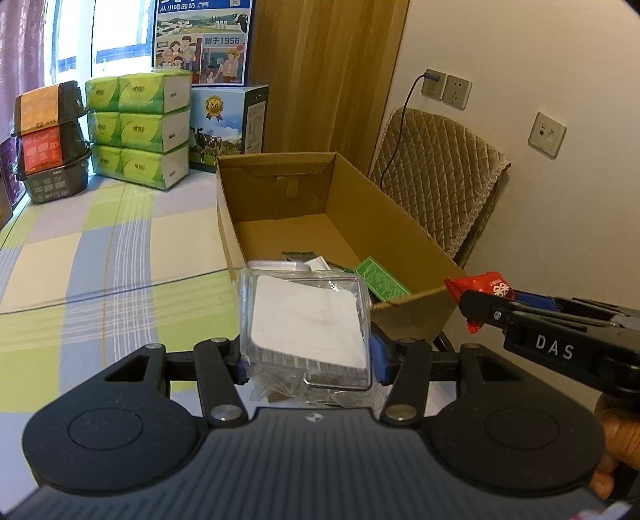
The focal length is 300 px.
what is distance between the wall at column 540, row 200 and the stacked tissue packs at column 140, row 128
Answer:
91 centimeters or so.
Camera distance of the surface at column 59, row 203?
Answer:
It's roughly 48 centimeters from the lens.
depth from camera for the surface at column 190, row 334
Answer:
33 centimeters.
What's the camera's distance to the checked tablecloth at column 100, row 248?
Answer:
It's 41 centimeters away.
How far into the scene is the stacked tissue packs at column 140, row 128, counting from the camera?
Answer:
It's roughly 49 centimeters from the lens.
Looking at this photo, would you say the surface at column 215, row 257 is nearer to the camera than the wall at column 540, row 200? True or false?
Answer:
True
